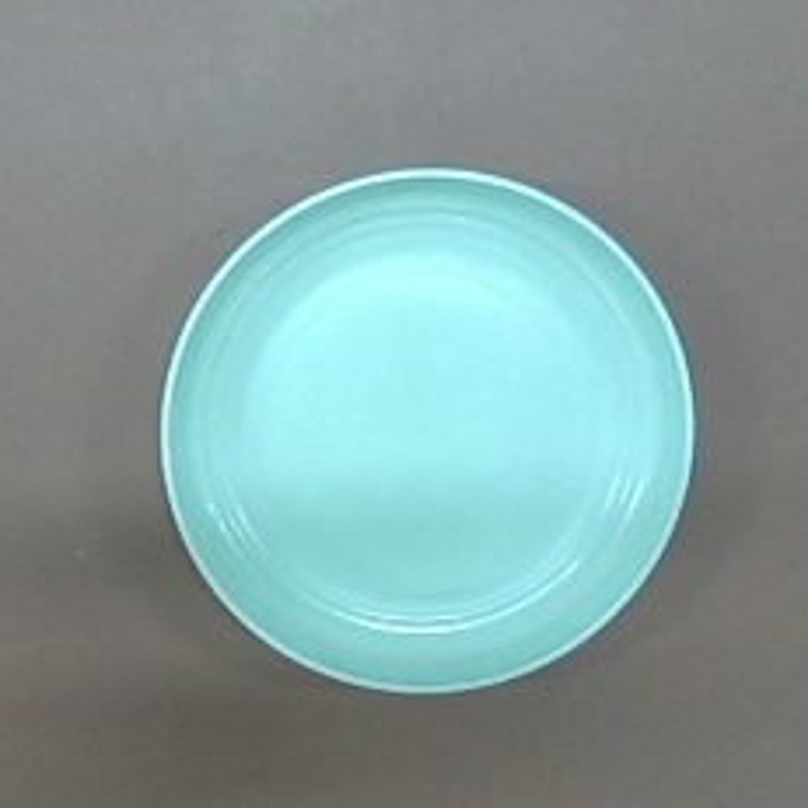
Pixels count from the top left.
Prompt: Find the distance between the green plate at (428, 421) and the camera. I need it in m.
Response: I'd say 0.520 metres.

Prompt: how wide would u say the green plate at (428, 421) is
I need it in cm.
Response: About 19.5 centimetres, judging by the image.

